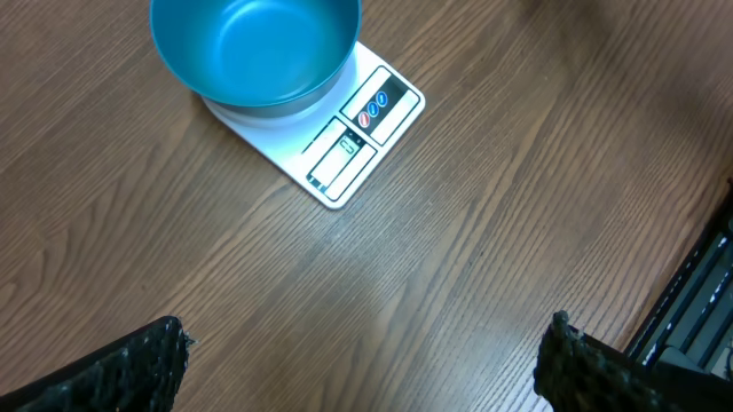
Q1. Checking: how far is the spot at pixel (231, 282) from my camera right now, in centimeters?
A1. about 35.4 centimeters

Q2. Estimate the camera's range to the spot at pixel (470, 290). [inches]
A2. about 14.3 inches

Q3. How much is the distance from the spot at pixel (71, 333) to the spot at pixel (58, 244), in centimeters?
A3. about 8.5 centimeters

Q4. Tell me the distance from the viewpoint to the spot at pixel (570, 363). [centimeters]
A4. about 8.2 centimeters

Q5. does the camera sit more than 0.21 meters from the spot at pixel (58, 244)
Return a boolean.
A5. true

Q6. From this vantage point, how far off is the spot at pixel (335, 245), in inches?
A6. about 14.4 inches

